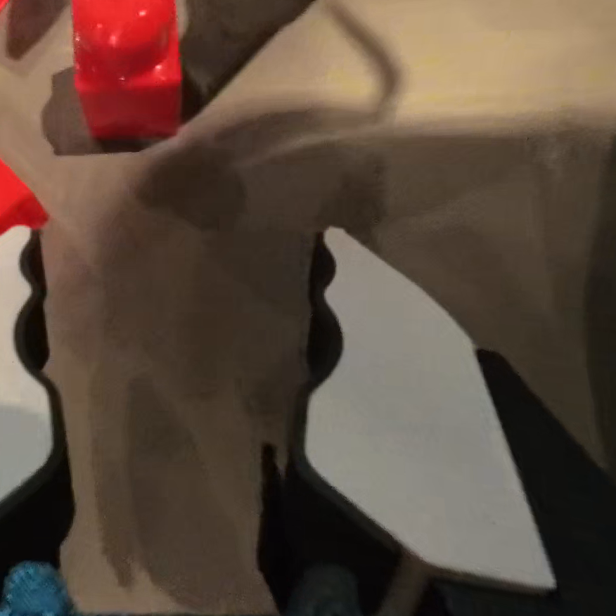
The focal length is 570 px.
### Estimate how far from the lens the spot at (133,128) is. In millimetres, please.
179 millimetres

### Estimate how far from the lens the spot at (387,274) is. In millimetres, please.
115 millimetres

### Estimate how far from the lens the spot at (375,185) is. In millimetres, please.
211 millimetres

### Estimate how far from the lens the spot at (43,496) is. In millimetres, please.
66 millimetres

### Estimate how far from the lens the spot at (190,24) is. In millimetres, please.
199 millimetres

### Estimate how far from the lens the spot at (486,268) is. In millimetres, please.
217 millimetres

